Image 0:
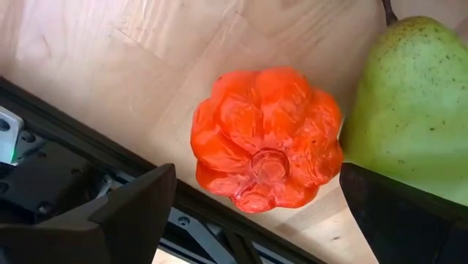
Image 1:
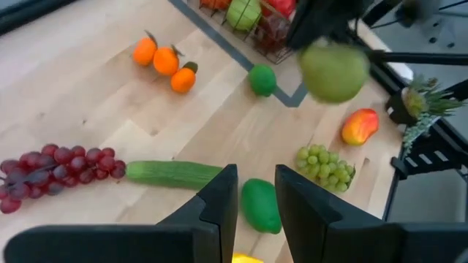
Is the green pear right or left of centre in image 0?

Right

